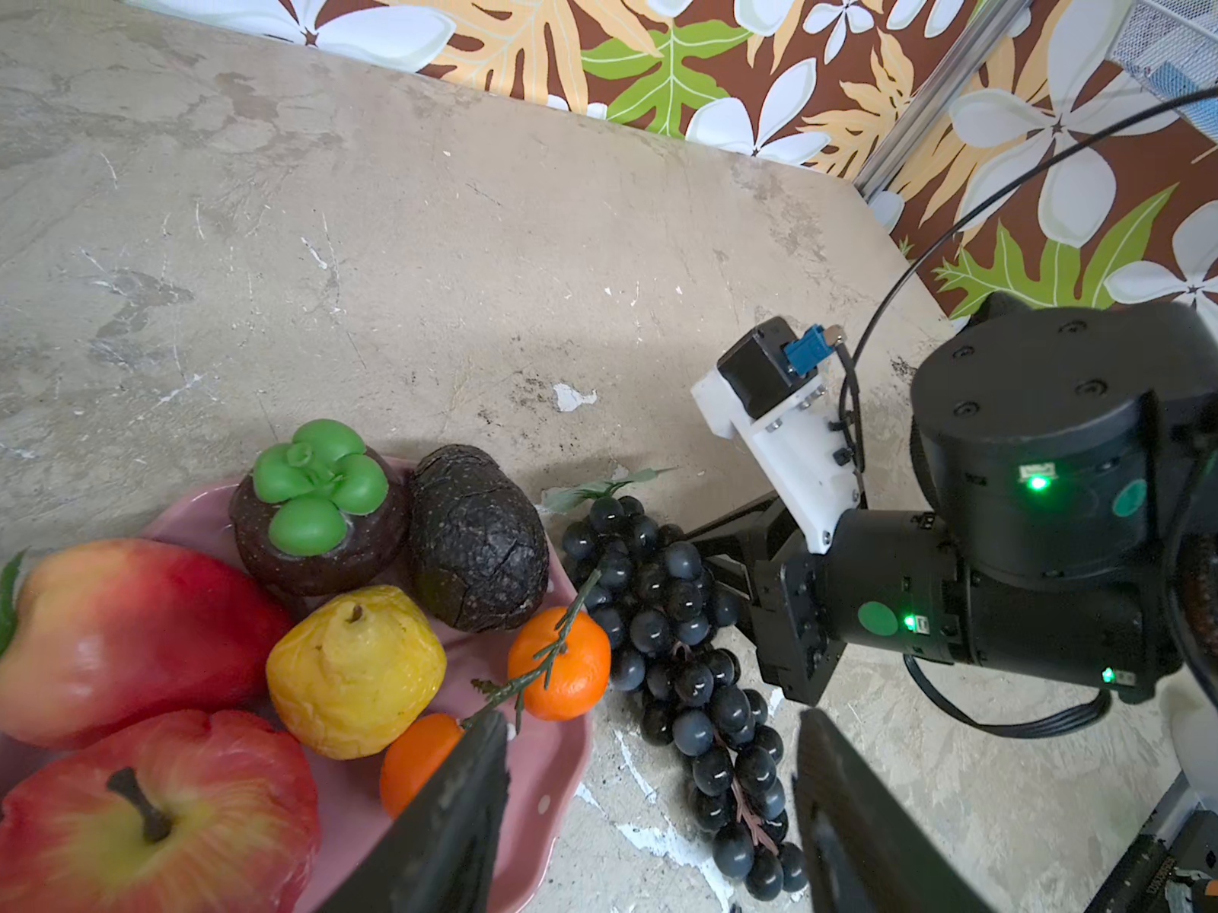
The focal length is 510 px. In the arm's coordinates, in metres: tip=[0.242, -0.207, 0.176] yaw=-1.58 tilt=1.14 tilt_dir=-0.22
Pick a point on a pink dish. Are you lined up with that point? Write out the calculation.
Pink dish: at (552, 746)
Spot straight below the gripper: (490, 802)
Error right in the image ≈ 0.022 m
Error up in the image ≈ 0.019 m
Image right, in the arm's axes = (cos(yaw), sin(yaw)) = (cos(-1.58), sin(-1.58)) = (-0.009, -1.000)
Image up, in the arm's axes = (-sin(yaw), cos(yaw)) = (1.000, -0.009)
Move = error right × image right + error up × image up = 0.022 × (-0.009, -1.000) + 0.019 × (1.000, -0.009) = (0.019, -0.022) m
Target = tip + move = (0.242, -0.207) + (0.019, -0.022) = (0.261, -0.229) m
Length of the move = √(0.019² + (-0.022)²) = 0.029 m
Lined up (within 0.02 m)? 0.029 ≥ 0.02, so no
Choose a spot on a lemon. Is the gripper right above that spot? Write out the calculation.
Lemon: at (359, 663)
Spot straight below the gripper: (490, 802)
Error right in the image ≈ -0.059 m
Error up in the image ≈ 0.030 m
Image right, in the arm's axes = (cos(yaw), sin(yaw)) = (cos(-1.58), sin(-1.58)) = (-0.009, -1.000)
Image up, in the arm's axes = (-sin(yaw), cos(yaw)) = (1.000, -0.009)
Move = error right × image right + error up × image up = -0.059 × (-0.009, -1.000) + 0.030 × (1.000, -0.009) = (0.031, 0.059) m
Target = tip + move = (0.242, -0.207) + (0.031, 0.059) = (0.273, -0.148) m
Length of the move = √(0.031² + 0.059²) = 0.067 m
Lined up (within 0.02 m)? 0.067 ≥ 0.02, so no
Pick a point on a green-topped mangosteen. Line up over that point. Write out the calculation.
Green-topped mangosteen: at (318, 505)
Spot straight below the gripper: (490, 802)
Error right in the image ≈ -0.087 m
Error up in the image ≈ 0.077 m
Image right, in the arm's axes = (cos(yaw), sin(yaw)) = (cos(-1.58), sin(-1.58)) = (-0.009, -1.000)
Image up, in the arm's axes = (-sin(yaw), cos(yaw)) = (1.000, -0.009)
Move = error right × image right + error up × image up = -0.087 × (-0.009, -1.000) + 0.077 × (1.000, -0.009) = (0.078, 0.086) m
Target = tip + move = (0.242, -0.207) + (0.078, 0.086) = (0.320, -0.121) m
Length of the move = √(0.078² + 0.086²) = 0.116 m
Lined up already (within 0.02 m)? 0.116 ≥ 0.02, so no
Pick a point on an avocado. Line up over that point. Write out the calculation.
Avocado: at (476, 534)
Spot straight below the gripper: (490, 802)
Error right in the image ≈ -0.032 m
Error up in the image ≈ 0.079 m
Image right, in the arm's axes = (cos(yaw), sin(yaw)) = (cos(-1.58), sin(-1.58)) = (-0.009, -1.000)
Image up, in the arm's axes = (-sin(yaw), cos(yaw)) = (1.000, -0.009)
Move = error right × image right + error up × image up = -0.032 × (-0.009, -1.000) + 0.079 × (1.000, -0.009) = (0.079, 0.031) m
Target = tip + move = (0.242, -0.207) + (0.079, 0.031) = (0.321, -0.176) m
Length of the move = √(0.079² + 0.031²) = 0.085 m
Lined up already (within 0.02 m)? 0.085 ≥ 0.02, so no
